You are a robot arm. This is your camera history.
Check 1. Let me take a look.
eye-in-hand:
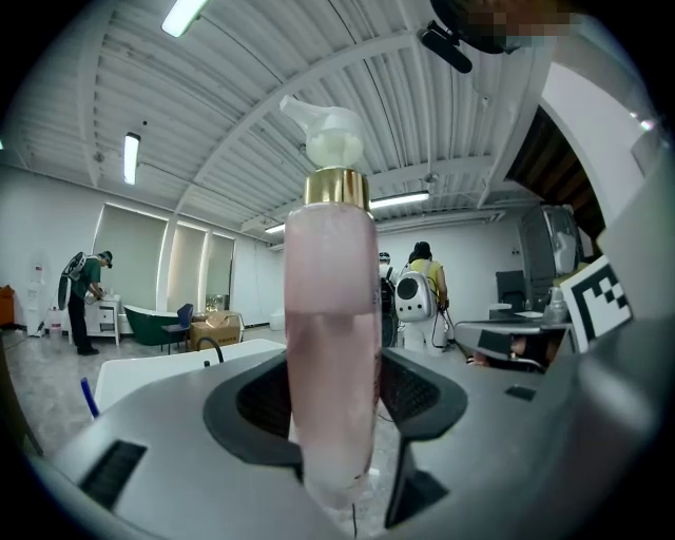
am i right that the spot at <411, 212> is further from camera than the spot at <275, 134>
yes
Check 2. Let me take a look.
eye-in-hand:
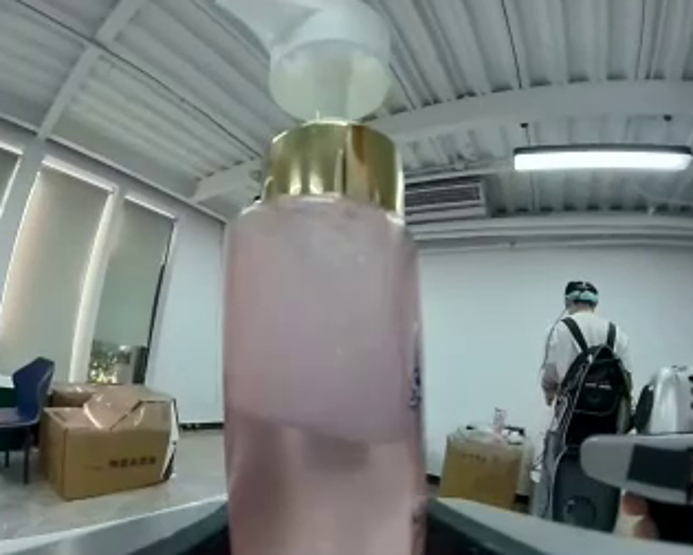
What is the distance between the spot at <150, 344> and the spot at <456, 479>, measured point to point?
3.63 meters
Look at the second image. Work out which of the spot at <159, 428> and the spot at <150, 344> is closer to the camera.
the spot at <159, 428>
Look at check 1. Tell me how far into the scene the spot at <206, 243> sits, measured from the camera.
3.48 meters
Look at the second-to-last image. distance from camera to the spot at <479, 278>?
2.87 meters
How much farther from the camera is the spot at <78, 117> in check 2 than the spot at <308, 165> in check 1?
0.46 meters
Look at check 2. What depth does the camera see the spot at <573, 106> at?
1.82 meters
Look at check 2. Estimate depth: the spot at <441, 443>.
3.19 meters
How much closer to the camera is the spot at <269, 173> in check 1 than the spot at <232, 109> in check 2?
0.36 meters
